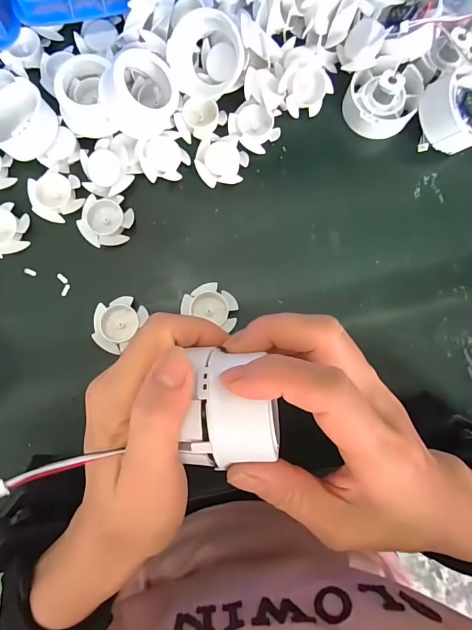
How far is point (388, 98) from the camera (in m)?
0.278
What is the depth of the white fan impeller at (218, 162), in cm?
30.1
